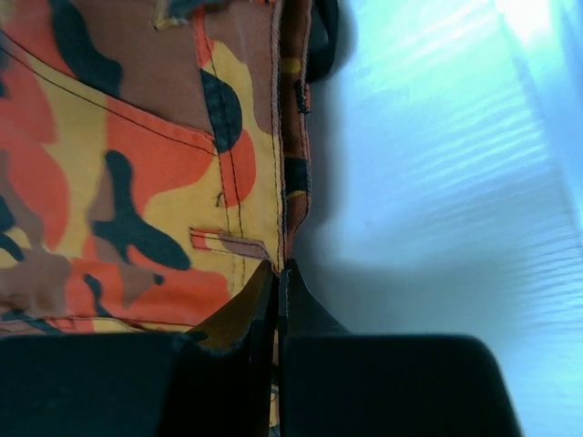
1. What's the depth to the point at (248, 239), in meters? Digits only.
0.154
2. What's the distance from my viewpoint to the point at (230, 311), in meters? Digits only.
0.091
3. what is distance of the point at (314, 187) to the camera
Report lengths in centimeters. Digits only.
15.3
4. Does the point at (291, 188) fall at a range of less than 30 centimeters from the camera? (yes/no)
Yes
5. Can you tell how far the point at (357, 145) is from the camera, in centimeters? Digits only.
14.0
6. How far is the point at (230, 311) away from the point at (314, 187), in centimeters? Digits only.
7.6
